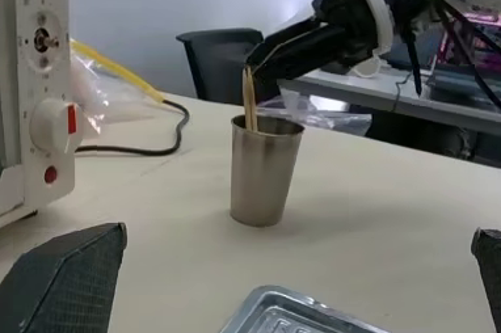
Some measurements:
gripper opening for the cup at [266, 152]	49 mm
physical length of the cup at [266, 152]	95 mm
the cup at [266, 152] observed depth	408 mm
